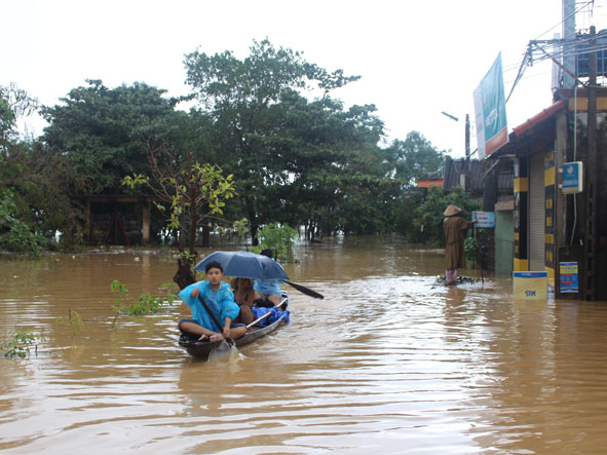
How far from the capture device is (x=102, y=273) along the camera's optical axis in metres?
17.0

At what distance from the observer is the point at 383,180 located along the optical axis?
30071 millimetres

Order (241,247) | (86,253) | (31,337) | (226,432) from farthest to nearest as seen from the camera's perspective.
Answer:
1. (241,247)
2. (86,253)
3. (31,337)
4. (226,432)

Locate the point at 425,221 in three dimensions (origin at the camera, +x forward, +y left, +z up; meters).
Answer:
(30.46, -6.09, 0.31)

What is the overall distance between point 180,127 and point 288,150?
19.8 ft

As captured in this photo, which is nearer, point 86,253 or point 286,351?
point 286,351

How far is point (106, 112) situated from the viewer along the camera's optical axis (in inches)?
1188

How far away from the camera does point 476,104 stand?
17510 mm

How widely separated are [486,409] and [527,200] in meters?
11.9

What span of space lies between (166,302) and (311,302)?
9.41ft

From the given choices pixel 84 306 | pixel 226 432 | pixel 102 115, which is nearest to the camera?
pixel 226 432

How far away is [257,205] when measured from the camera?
31817 millimetres

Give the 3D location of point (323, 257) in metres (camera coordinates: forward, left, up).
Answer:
(26.84, -0.86, -1.31)

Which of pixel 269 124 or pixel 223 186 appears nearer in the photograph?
pixel 223 186

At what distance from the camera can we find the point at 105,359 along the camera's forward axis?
678 centimetres

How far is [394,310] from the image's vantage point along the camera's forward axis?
1094cm

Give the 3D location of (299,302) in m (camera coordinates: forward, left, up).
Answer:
(12.22, 0.08, -1.51)

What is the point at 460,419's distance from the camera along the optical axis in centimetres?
461

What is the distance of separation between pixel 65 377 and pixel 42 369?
19.2 inches

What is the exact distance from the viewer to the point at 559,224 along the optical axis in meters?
11.9

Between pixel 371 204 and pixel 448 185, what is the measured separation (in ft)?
39.8

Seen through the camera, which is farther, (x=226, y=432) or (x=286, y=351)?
(x=286, y=351)

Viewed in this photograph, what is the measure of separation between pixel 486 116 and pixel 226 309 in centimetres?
1081
